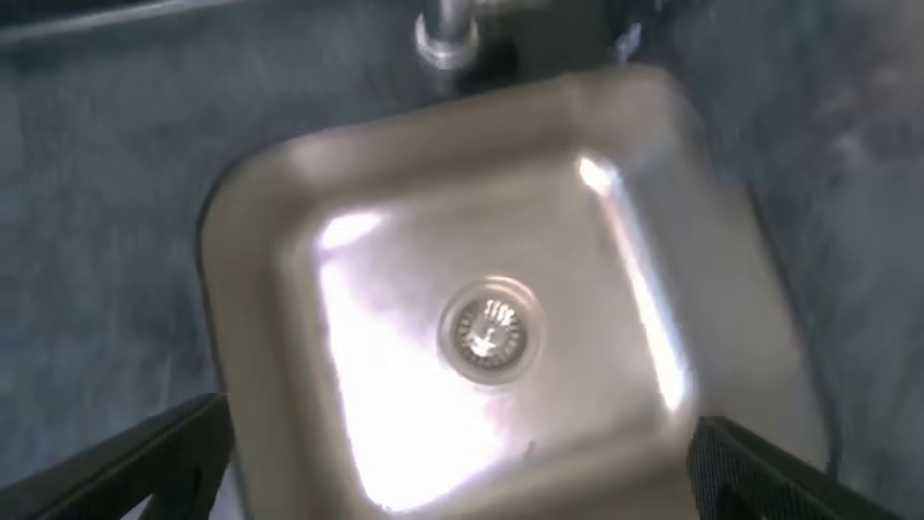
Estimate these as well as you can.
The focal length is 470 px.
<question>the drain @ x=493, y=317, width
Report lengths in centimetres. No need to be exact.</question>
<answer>11 centimetres.</answer>
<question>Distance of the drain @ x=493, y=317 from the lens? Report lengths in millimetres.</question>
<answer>504 millimetres.</answer>
